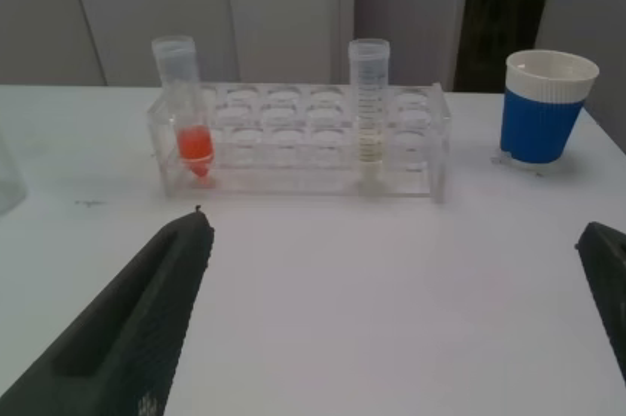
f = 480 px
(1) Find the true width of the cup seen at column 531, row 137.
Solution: Roughly 2.5 in
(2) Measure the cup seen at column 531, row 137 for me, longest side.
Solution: Roughly 4.0 in
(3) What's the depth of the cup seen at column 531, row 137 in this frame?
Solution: Roughly 17.2 in
